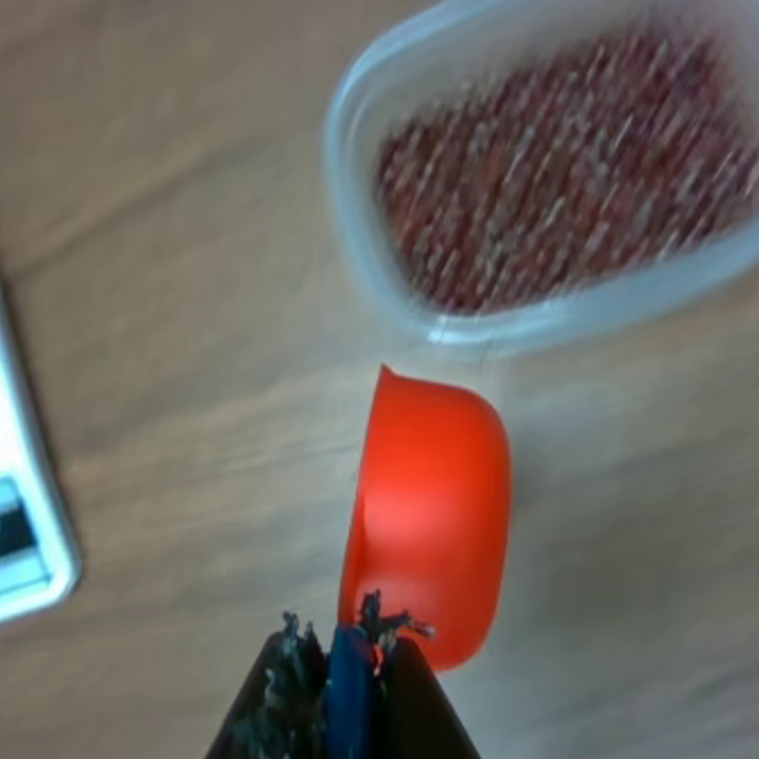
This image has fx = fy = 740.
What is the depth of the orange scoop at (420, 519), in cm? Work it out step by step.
True span ≈ 2.9 cm
Opposite edges: (353, 508), (505, 534)
Span in pixels = √((505 − 353)² + (534 − 508)²) = 154 px
Distance = focal length × true span ÷ span in pixels = 740 × 2.9 ÷ 154 = 13.9 cm
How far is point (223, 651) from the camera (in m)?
0.335
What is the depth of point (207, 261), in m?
0.345
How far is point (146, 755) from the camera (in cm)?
34.1
